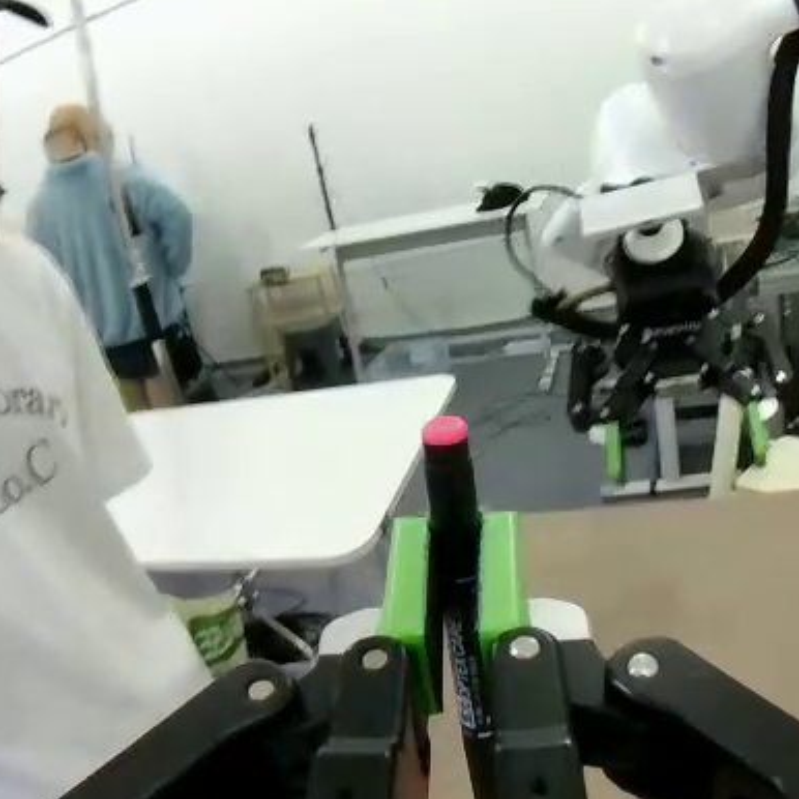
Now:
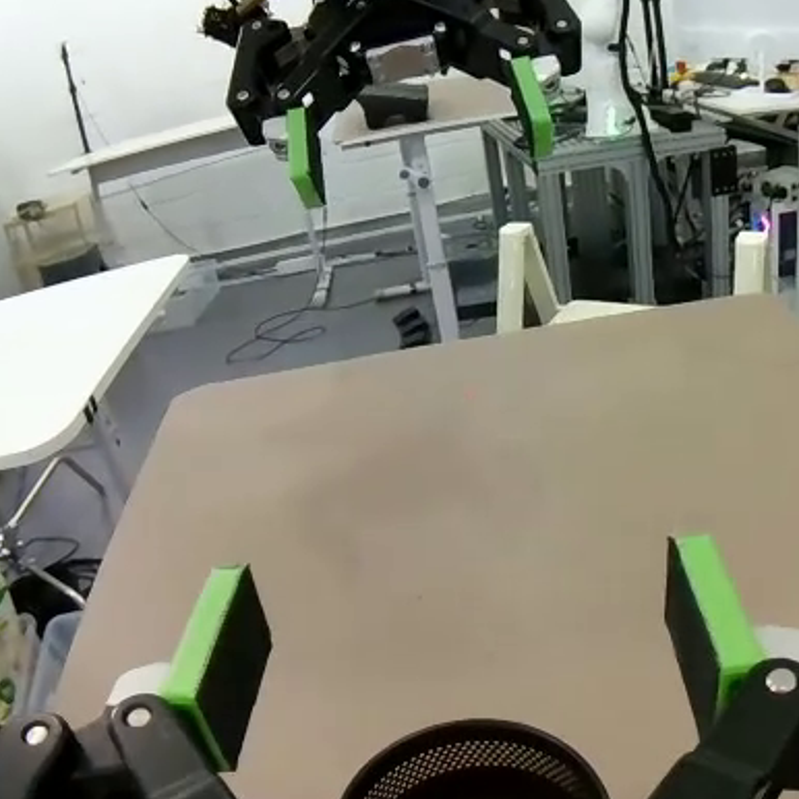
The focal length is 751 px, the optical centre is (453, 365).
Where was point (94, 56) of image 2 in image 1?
[341, 136]
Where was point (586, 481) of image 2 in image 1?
[762, 636]
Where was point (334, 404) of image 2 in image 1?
[583, 550]
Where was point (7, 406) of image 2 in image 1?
[306, 512]
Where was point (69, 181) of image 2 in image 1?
[315, 255]
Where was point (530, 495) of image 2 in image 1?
[721, 643]
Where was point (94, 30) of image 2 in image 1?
[343, 109]
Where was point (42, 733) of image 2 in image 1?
on the gripper
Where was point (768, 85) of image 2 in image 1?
out of view
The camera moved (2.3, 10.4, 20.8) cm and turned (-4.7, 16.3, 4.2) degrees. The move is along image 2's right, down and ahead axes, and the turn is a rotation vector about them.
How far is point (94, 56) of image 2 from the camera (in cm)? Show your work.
Match in image 1: (341, 136)
Lens distortion: too large to triangulate
Depth ≈ 331.3 cm
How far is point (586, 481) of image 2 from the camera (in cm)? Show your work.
Match in image 1: (762, 636)
Lens distortion: too large to triangulate
Depth ≈ 49.5 cm
